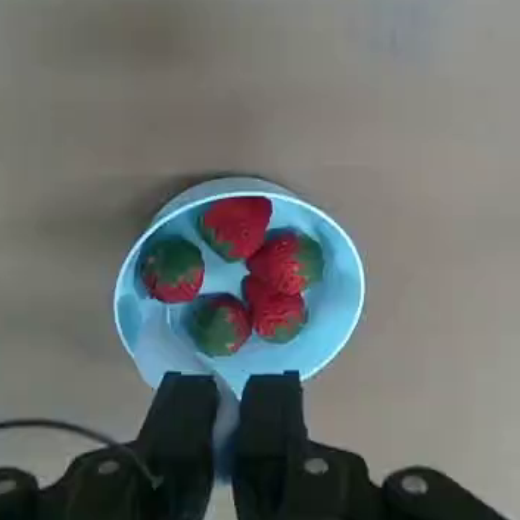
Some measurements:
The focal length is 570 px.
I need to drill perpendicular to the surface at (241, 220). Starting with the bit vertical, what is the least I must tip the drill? ~27°
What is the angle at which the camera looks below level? ~59°
